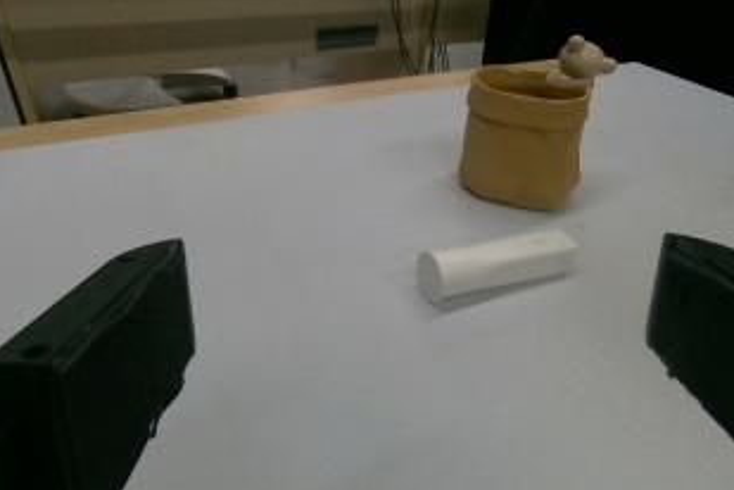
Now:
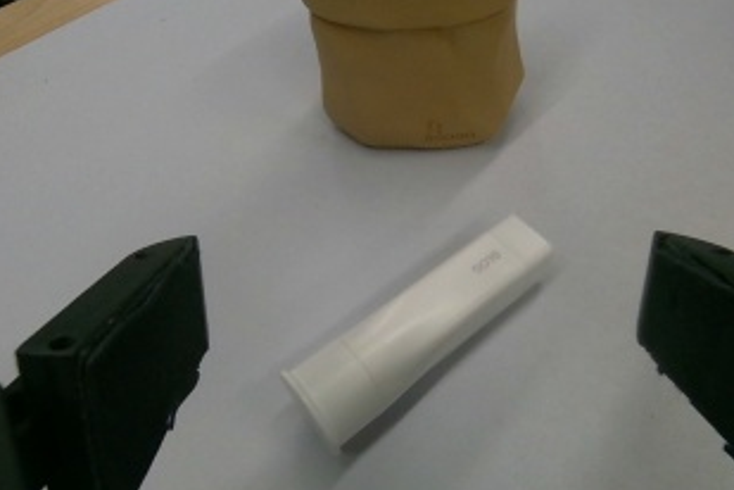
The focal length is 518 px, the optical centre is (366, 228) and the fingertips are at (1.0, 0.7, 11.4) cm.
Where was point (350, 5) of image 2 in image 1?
[492, 108]
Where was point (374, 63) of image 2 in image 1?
[496, 142]
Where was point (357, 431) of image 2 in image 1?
[454, 293]
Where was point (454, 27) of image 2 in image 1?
[546, 130]
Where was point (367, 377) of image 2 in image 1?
[467, 266]
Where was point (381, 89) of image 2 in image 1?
[496, 158]
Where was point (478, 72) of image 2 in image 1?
[553, 161]
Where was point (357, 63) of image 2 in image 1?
[486, 142]
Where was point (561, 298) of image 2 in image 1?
[580, 284]
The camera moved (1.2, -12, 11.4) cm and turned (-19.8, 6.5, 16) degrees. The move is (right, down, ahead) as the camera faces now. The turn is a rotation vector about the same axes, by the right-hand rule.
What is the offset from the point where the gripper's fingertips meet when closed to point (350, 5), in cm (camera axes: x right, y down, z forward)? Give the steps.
Match in image 1: (492, 108)
Lens distortion: small
Corrected for the turn = (492, 108) rotated by (19.8, -6.5, -16) degrees = (376, -128)
Parallax in y = -128 - 5 = -133 px
Pixels from centre = -128 - 228 = -356 px
Depth = (focal length × move down - pixels from centre × move ahead) / parallax = (518 × (-12) - (-356) × 11.4) / (-133) = (-6216 - (-4058.4)) / (-133) = -2157.6 / (-133) = 16.2 cm
Right of the camera = (x - centre x) × depth / focal length = (350 - 366) × 16.2 / 518 = -0.5 cm
Down from the camera = (y - centre y) × depth / focal length = (5 - 228) × 16.2 / 518 = -7.0 cm
From the fingertips = (right, down, depth) - fingertips = (-0.5, -7.0, 16.2) - (1.0, 0.7, 11.4) = (-1.5, -7.7, 4.8) cm
Would the fingertips close on that exact spot? no
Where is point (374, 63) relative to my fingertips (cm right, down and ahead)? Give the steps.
Match in image 1: (496, 142)
Lens distortion: small
Corrected for the turn = (496, 142) rotated by (19.8, -6.5, -16) degrees = (390, -86)
Parallax in y = -86 - 63 = -149 px
Pixels from centre = -86 - 228 = -314 px
Depth = (focal length × move down - pixels from centre × move ahead) / parallax = (518 × (-12) - (-314) × 11.4) / (-149) = (-6216 - (-3579.6)) / (-149) = -2636.4 / (-149) = 17.7 cm
Right of the camera = (x - centre x) × depth / focal length = (374 - 366) × 17.7 / 518 = 0.3 cm
Down from the camera = (y - centre y) × depth / focal length = (63 - 228) × 17.7 / 518 = -5.6 cm
From the fingertips = (right, down, depth) - fingertips = (0.3, -5.6, 17.7) - (1.0, 0.7, 11.4) = (-0.7, -6.3, 6.3) cm
Would the fingertips close on that exact spot? no
